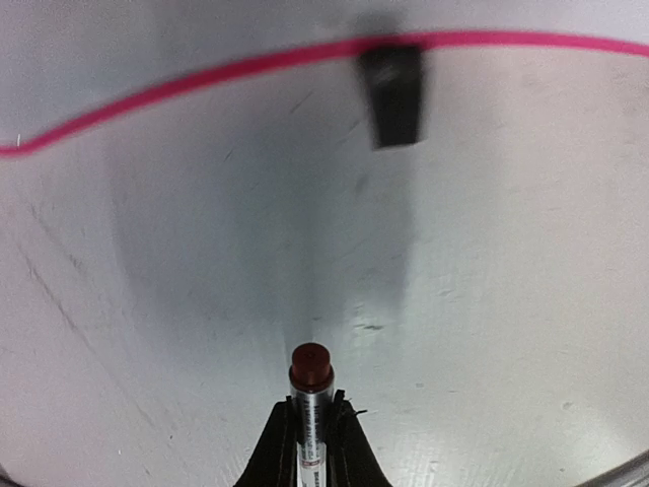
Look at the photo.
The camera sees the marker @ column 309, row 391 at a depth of 3.0in.
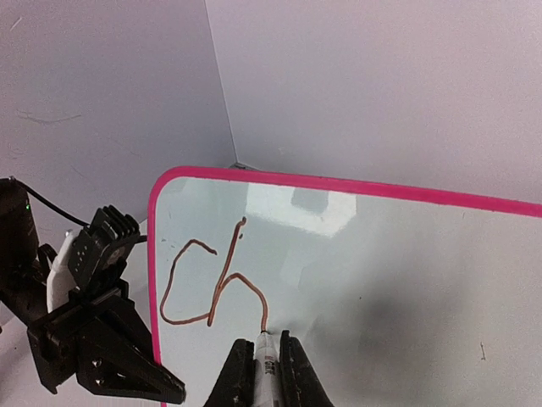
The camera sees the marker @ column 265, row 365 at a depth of 3.0in.
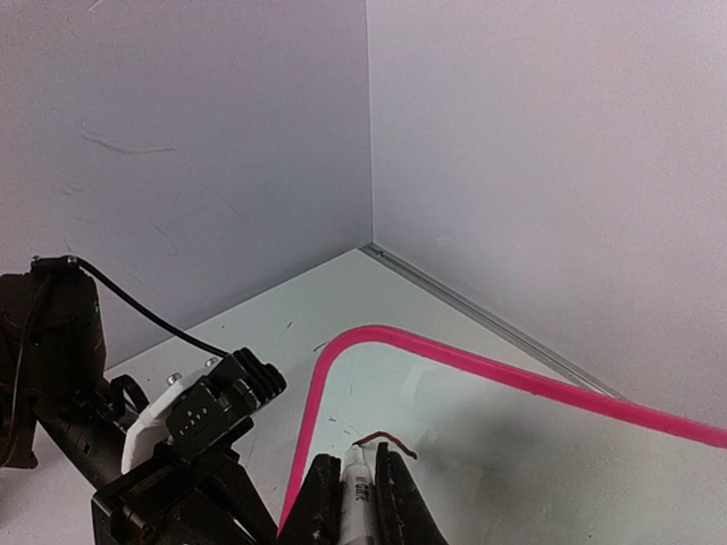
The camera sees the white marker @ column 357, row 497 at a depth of 2.9in.
